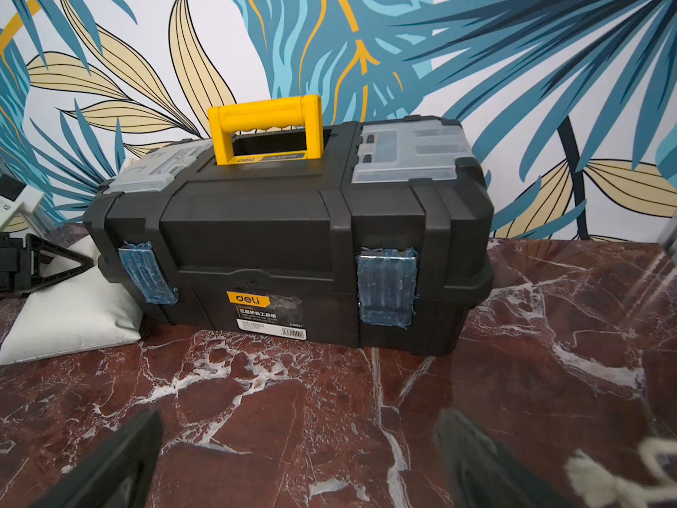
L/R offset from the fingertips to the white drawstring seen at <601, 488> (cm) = right by 22.7
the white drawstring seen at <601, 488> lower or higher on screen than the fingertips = lower
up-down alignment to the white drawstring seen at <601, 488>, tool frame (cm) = down by 15.5
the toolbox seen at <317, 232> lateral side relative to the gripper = right
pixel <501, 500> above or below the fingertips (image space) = below
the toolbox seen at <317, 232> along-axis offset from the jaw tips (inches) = 6.5
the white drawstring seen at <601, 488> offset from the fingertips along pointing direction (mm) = 64
